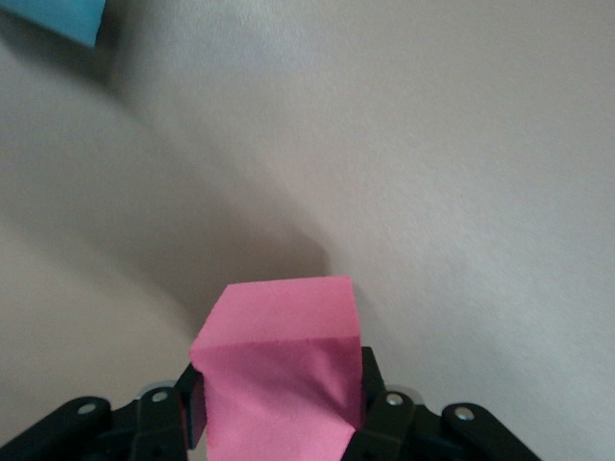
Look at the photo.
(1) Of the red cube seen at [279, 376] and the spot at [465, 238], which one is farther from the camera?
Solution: The spot at [465, 238]
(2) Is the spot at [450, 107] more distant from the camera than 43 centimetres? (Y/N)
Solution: N
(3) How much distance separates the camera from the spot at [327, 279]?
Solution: 17.9 centimetres
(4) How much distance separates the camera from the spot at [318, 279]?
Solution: 17.8 centimetres
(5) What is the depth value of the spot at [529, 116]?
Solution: 17.9 centimetres
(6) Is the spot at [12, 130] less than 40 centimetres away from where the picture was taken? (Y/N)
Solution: Y
